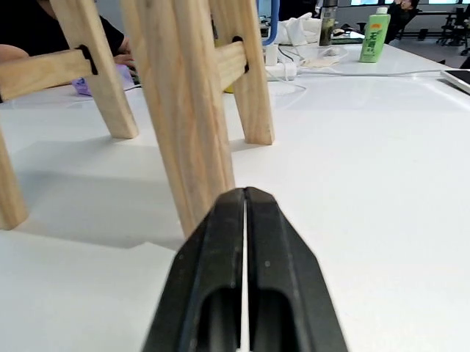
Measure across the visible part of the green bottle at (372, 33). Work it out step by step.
True size ≈ 6.0 cm
Opposite edges: (365, 32), (385, 37)
Size in the image = sqrt((385 - 365)^2 + (37 - 32)^2) = 21 px
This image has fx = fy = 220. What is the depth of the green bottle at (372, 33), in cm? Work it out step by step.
Depth = focal length * true size / size in the image = 220 * 6.0 / 21 = 62.9 cm
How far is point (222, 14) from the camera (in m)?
0.203
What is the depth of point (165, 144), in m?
0.128
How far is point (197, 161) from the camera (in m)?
0.127
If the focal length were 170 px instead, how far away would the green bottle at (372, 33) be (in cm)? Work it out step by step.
Depth = focal length * true size / size in the image = 170 * 6.0 / 21 = 48.6 cm
